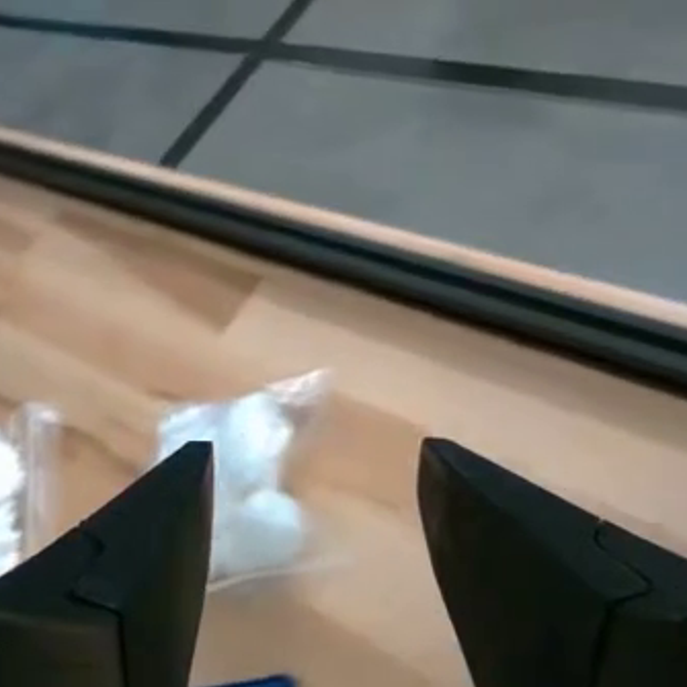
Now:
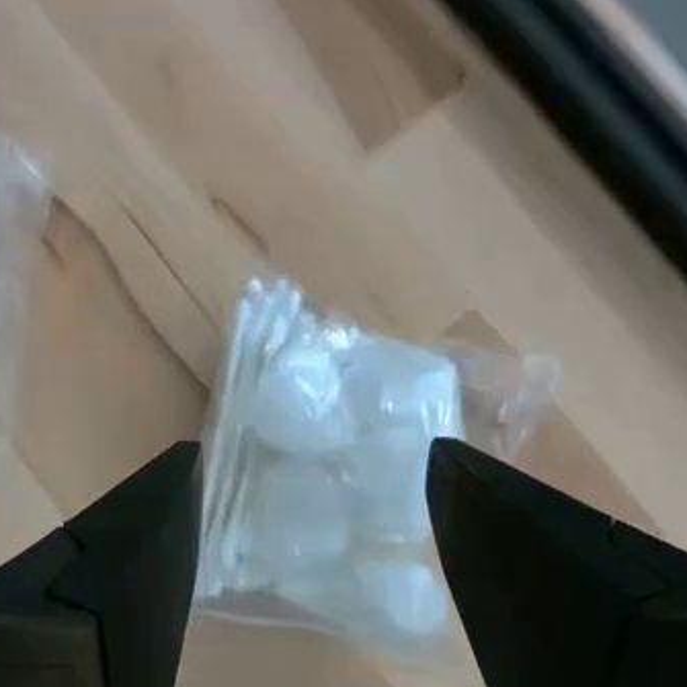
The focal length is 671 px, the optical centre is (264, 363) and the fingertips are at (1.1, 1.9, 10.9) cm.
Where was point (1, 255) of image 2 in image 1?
[40, 462]
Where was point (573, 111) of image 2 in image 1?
[321, 265]
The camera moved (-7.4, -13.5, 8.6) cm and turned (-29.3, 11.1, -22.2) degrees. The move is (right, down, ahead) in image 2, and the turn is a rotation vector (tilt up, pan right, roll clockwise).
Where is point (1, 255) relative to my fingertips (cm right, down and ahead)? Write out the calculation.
In image 1: (40, 462)
Lens distortion: small
With the camera's turn undone = (40, 462) rotated by (29.3, -11.1, 22.2) degrees = (-99, -38)
Shift in y = -38 - 255 = -293 px
Pixels from centre = -38 - 363 = -401 px
Depth = (focal length × move down - pixels from centre × move ahead) / shift = (671 × (-13.5) - (-401) × 8.6) / (-293) = (-9058.5 - (-3448.6)) / (-293) = -5609.9 / (-293) = 19.1 cm
Right of the camera = (x - centre x) × depth / focal length = (1 - 264) × 19.1 / 671 = -7.5 cm
Down from the camera = (y - centre y) × depth / focal length = (255 - 363) × 19.1 / 671 = -3.1 cm
Offset = (right, down, depth) - fingertips = (-7.5, -3.1, 19.1) - (1.1, 1.9, 10.9) = (-8.6, -5.0, 8.2) cm
Between the fingers? no
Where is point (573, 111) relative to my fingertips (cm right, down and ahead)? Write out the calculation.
In image 1: (321, 265)
Lens distortion: small
With the camera's turn undone = (321, 265) rotated by (29.3, -11.1, 22.2) degrees = (307, -131)
Shift in x = 307 - 573 = -266 px
Pixels from centre = 307 - 264 = 43 px
Depth = (focal length × move right - pixels from centre × move ahead) / shift = (671 × (-7.4) - 43 × 8.6) / (-266) = (-4965.4 - 369.8) / (-266) = -5335.2 / (-266) = 20.1 cm
Right of the camera ≈ 9.4 cm
Down from the camera ≈ -7.6 cm
Offset = (right, down, depth) - fingertips = (9.4, -7.6, 20.1) - (1.1, 1.9, 10.9) = (8.3, -9.5, 9.2) cm
Between the fingers? no
